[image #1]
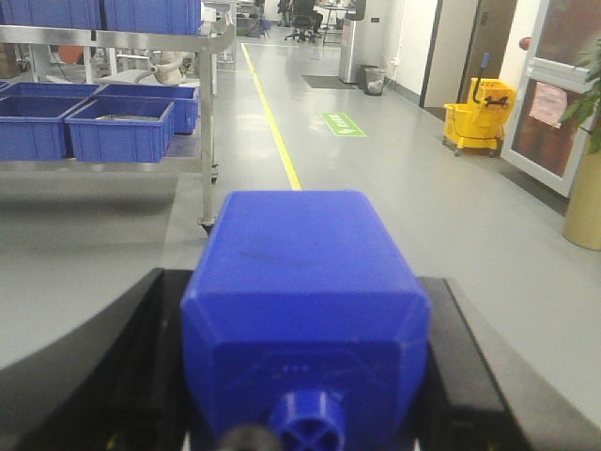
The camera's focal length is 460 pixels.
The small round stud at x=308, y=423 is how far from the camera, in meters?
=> Roughly 0.07 metres.
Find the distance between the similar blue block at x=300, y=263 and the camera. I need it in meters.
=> 0.09 metres.
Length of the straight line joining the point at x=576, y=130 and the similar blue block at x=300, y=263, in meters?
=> Best guess: 2.95 metres.
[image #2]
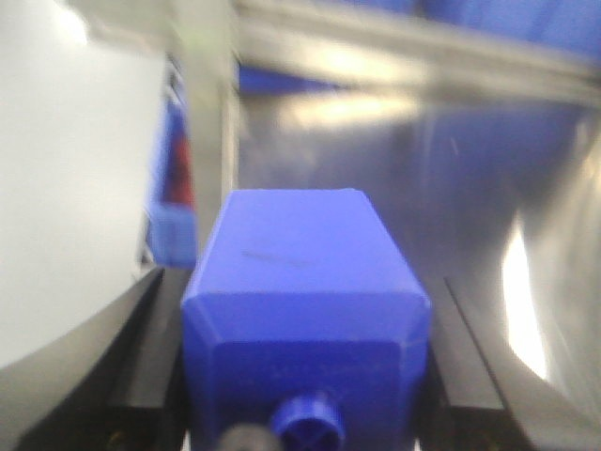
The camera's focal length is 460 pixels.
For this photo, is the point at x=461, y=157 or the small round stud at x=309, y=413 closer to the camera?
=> Pretty sure it's the small round stud at x=309, y=413.
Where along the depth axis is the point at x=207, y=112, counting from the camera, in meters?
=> About 0.54 metres.
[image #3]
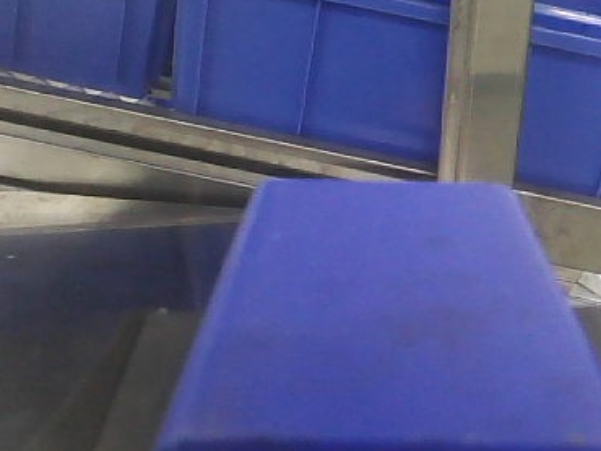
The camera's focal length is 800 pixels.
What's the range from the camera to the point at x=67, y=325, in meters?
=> Depth: 0.56 metres.
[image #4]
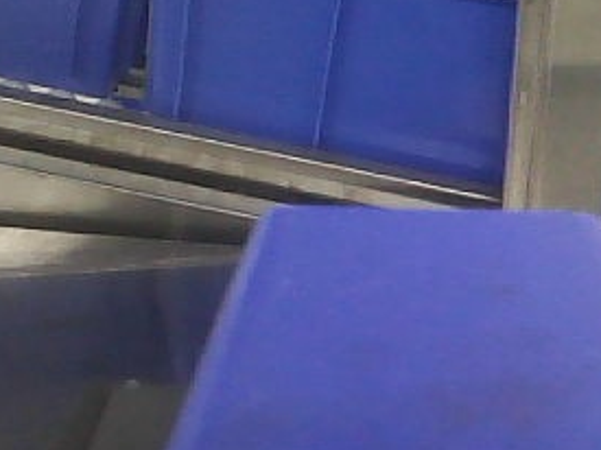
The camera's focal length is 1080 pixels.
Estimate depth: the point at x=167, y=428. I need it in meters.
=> Depth: 0.10 metres.
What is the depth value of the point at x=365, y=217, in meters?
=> It's about 0.11 metres away.
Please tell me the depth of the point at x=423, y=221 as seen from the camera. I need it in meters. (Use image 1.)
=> Somewhere near 2.40 metres.
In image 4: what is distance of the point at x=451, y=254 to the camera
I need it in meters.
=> 0.10 metres from the camera.
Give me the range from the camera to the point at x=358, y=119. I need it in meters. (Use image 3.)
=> Depth: 0.75 metres.
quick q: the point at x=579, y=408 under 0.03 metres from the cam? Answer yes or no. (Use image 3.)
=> no
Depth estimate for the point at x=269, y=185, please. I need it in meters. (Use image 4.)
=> 0.76 metres.
